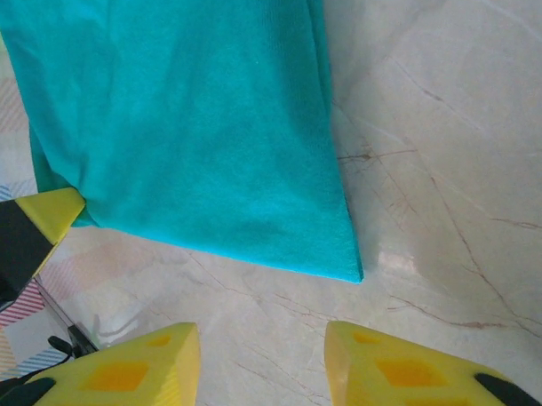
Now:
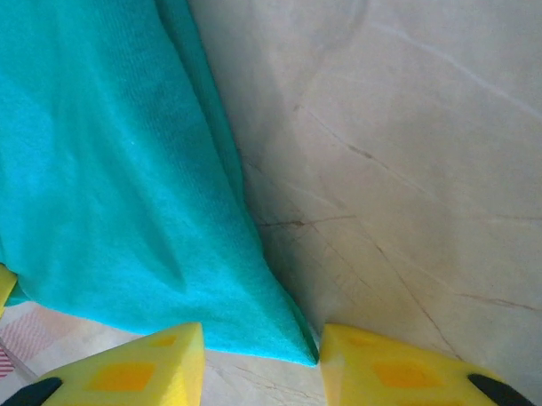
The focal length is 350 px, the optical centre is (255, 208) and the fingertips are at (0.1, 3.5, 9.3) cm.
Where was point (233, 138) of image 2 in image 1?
[329, 76]
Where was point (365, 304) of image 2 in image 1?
[410, 229]
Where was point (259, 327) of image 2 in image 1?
[320, 239]
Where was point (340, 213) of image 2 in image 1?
[405, 148]
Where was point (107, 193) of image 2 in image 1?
[212, 113]
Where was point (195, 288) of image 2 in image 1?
[272, 200]
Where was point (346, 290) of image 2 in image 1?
[396, 217]
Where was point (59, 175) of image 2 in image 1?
[164, 102]
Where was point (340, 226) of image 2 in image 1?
[402, 159]
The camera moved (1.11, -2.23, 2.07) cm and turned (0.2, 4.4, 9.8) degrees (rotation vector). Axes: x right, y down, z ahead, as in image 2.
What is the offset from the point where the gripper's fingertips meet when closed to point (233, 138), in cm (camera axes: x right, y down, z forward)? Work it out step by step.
Match in image 1: (329, 76)
Lens distortion: small
With the camera's turn undone = (329, 76) rotated by (-0.2, -4.4, -9.8) degrees = (278, 71)
Disparity in y = 71 - 138 = -67 px
Pixels from centre = 71 - 208 = -137 px
Depth = (focal length × move down - pixels from centre × move ahead) / disparity = (350 × (-2.23) - (-137) × 2.07) / (-67) = (-780.5 - (-283.59)) / (-67) = -496.91 / (-67) = 7.4 cm
Right of the camera = (x - centre x) × depth / focal length = (233 - 255) × 7.4 / 350 = -0.5 cm
Down from the camera = (y - centre y) × depth / focal length = (138 - 208) × 7.4 / 350 = -1.5 cm
From the fingertips = (right, down, depth) - fingertips = (-0.5, -1.5, 7.4) - (0.1, 3.5, 9.3) = (-0.6, -5.0, -1.9) cm
Is that point where the fingertips would close? no
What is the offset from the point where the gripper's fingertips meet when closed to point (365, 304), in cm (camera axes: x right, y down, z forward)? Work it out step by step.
Match in image 1: (410, 229)
Lens distortion: small
With the camera's turn undone = (410, 229) rotated by (-0.2, -4.4, -9.8) degrees = (380, 206)
Disparity in y = 206 - 304 = -98 px
Pixels from centre = 206 - 208 = -2 px
Depth = (focal length × move down - pixels from centre × move ahead) / disparity = (350 × (-2.23) - (-2) × 2.07) / (-98) = (-780.5 - (-4.14)) / (-98) = -776.36 / (-98) = 7.9 cm
Right of the camera = (x - centre x) × depth / focal length = (365 - 255) × 7.9 / 350 = 2.5 cm
Down from the camera = (y - centre y) × depth / focal length = (304 - 208) × 7.9 / 350 = 2.2 cm
From the fingertips = (right, down, depth) - fingertips = (2.5, 2.2, 7.9) - (0.1, 3.5, 9.3) = (2.4, -1.3, -1.4) cm
Is that point where the fingertips would close? maybe
